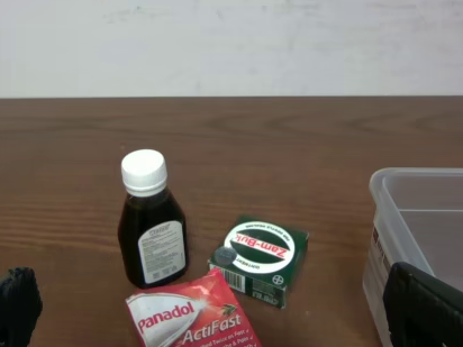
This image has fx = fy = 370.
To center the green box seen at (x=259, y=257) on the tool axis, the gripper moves 0.043 meters to the right and 0.123 meters down.
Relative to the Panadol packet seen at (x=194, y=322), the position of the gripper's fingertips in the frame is higher.
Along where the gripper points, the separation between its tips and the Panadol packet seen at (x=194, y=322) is 0.086 meters.
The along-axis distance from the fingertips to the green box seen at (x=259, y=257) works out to 0.148 meters.
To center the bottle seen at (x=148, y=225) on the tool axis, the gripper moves 0.038 meters to the left and 0.084 meters down.
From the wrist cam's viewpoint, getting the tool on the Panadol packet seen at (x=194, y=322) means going down.
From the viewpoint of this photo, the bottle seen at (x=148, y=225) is 0.256 meters away.
